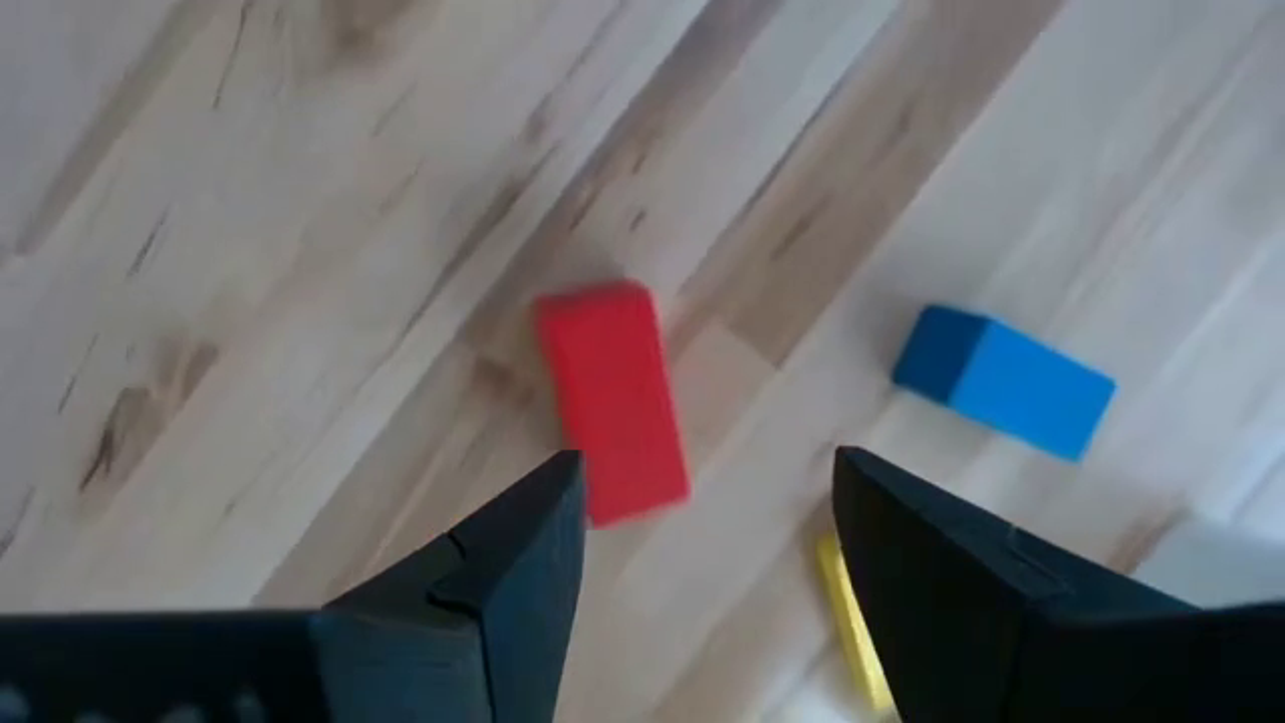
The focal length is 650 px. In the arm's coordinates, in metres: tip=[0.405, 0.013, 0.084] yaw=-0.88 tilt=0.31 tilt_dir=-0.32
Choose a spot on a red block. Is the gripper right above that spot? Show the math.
Red block: pixel (595, 322)
Spot straight below the gripper: (634, 389)
Error right in the picture ≈ -0.010 m
Error up in the picture ≈ 0.018 m
Picture right, in the arm's axes = (cos(yaw), sin(yaw)) = (cos(-0.88), sin(-0.88)) = (0.637, -0.771)
Picture up, in the arm's axes = (-sin(yaw), cos(yaw)) = (0.771, 0.637)
Move = error right × picture right + error up × picture up = -0.010 × (0.637, -0.771) + 0.018 × (0.771, 0.637) = (0.008, 0.019) m
Goal = tip + move = (0.405, 0.013) + (0.008, 0.019) = (0.413, 0.032) m
Distance to move = √(0.008² + 0.019²) = 0.021 m
Lined up (within 0.02 m)? 0.021 ≥ 0.02, so no
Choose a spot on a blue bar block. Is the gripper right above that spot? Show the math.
Blue bar block: pixel (974, 364)
Spot straight below the gripper: (634, 389)
Error right in the picture ≈ 0.105 m
Error up in the picture ≈ 0.001 m
Picture right, in the arm's axes = (cos(yaw), sin(yaw)) = (cos(-0.88), sin(-0.88)) = (0.637, -0.771)
Picture up, in the arm's axes = (-sin(yaw), cos(yaw)) = (0.771, 0.637)
Move = error right × picture right + error up × picture up = 0.105 × (0.637, -0.771) + 0.001 × (0.771, 0.637) = (0.068, -0.080) m
Goal = tip + move = (0.405, 0.013) + (0.068, -0.080) = (0.473, -0.067) m
Distance to move = √(0.068² + (-0.080)²) = 0.105 m
Lined up (within 0.02 m)? 0.105 ≥ 0.02, so no
